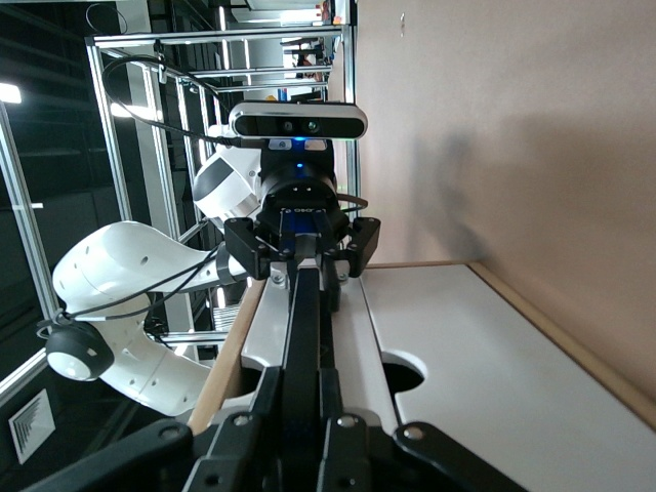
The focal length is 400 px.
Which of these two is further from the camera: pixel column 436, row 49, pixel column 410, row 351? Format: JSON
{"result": "pixel column 436, row 49"}
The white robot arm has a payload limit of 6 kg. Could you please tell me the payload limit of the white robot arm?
The white robot arm's payload limit is 6 kg.
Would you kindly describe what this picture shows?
A black gripper in the foreground faces a white robot arm with a camera mounted near its end, beside a white tabletop with wooden edging.
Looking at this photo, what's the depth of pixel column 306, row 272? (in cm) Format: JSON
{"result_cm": 24.5}
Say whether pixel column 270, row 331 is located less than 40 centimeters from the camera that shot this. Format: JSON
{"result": true}
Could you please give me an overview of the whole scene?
The view looks past a black gripper towards a white robot arm that carries a silver and black camera and has dark cables running along it. A white tabletop with a wooden edge and a dark cutout lies next to a plain beige surface. Metal framing and bright lights can be seen against a dark background.
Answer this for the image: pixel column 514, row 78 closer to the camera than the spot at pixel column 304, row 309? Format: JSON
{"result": false}
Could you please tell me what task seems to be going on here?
No clear task; robot arms beside a table
